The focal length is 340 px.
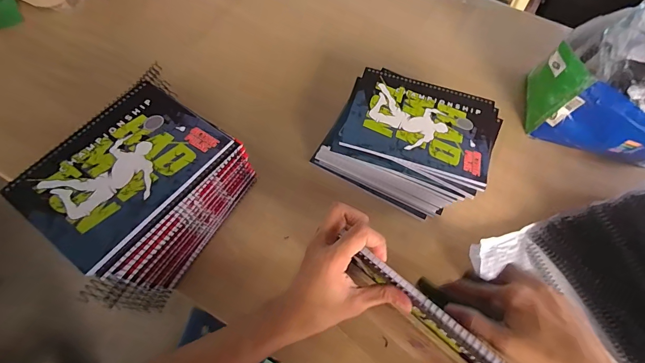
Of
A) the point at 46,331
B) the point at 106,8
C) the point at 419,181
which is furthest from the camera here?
the point at 46,331

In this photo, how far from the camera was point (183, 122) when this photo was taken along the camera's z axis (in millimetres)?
407

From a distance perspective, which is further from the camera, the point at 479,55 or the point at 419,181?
the point at 479,55

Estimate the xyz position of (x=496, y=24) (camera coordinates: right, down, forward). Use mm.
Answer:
(381, -343, 753)

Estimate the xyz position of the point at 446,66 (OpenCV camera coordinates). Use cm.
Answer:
(27.7, -25.8, 76.8)

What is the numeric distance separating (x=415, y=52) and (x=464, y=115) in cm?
34.2

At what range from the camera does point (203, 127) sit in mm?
402

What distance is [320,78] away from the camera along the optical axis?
2.257 feet

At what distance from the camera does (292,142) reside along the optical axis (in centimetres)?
70.3

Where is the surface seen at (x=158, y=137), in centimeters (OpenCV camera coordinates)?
(-19.2, -5.2, 39.8)

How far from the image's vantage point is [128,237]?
0.34m

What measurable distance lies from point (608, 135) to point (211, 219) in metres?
0.59

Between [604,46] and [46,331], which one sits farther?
[46,331]

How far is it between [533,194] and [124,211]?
0.58 meters

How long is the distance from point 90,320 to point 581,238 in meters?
1.61

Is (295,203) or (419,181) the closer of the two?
(419,181)

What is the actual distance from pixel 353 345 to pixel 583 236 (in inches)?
14.04

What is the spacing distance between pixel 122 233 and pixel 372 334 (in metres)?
0.31

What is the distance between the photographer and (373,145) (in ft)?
1.50

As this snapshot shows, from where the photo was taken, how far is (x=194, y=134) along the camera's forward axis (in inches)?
15.67

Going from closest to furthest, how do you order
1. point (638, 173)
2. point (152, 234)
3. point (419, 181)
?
1. point (152, 234)
2. point (419, 181)
3. point (638, 173)

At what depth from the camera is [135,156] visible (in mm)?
381

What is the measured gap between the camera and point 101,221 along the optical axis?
1.124 ft
